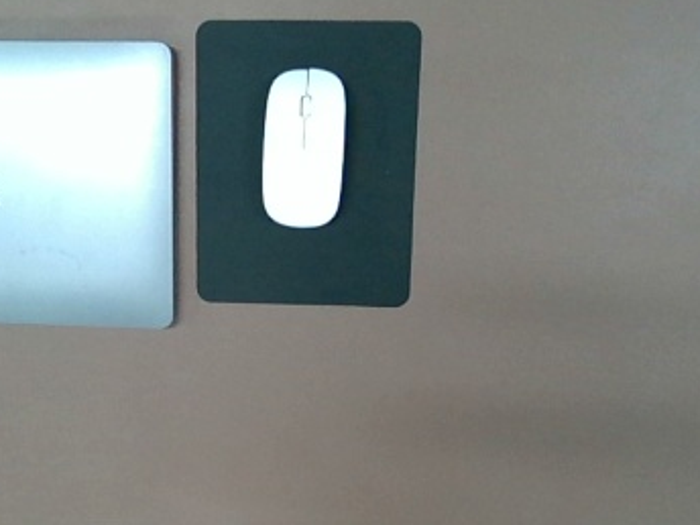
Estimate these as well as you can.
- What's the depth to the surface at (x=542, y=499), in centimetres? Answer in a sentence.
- The surface at (x=542, y=499) appears at a camera distance of 63 centimetres.
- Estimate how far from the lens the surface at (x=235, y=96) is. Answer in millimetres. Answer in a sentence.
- In this image, the depth of the surface at (x=235, y=96) is roughly 591 millimetres.
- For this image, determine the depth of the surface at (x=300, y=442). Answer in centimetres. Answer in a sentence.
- The camera is separated from the surface at (x=300, y=442) by 62 centimetres.
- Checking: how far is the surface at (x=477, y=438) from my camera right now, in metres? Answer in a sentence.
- The range from the camera to the surface at (x=477, y=438) is 0.63 metres.
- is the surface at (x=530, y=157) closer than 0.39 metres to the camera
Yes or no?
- No.
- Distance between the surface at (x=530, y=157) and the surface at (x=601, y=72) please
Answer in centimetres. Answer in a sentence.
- The surface at (x=530, y=157) and the surface at (x=601, y=72) are 8 centimetres apart.
